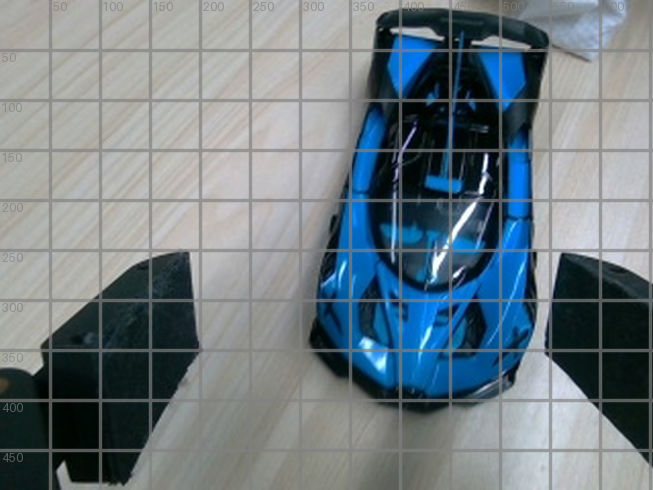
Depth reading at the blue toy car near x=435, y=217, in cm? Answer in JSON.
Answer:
{"result_cm": 14.3}
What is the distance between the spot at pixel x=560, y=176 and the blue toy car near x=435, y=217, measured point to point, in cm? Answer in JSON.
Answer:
{"result_cm": 7.3}
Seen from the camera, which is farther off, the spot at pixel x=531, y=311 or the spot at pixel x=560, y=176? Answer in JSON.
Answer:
{"result": "spot at pixel x=560, y=176"}
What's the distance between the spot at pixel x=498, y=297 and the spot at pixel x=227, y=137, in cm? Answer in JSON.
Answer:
{"result_cm": 13.0}
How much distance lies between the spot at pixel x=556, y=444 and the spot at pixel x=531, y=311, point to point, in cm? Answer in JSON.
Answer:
{"result_cm": 4.2}
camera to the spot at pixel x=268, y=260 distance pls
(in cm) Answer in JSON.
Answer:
{"result_cm": 16.8}
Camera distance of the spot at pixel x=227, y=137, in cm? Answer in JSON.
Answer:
{"result_cm": 19.5}
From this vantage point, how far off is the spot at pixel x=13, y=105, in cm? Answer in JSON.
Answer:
{"result_cm": 20.9}
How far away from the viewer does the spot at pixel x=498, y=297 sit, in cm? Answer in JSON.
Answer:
{"result_cm": 13.5}
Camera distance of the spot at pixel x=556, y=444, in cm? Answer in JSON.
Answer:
{"result_cm": 13.5}
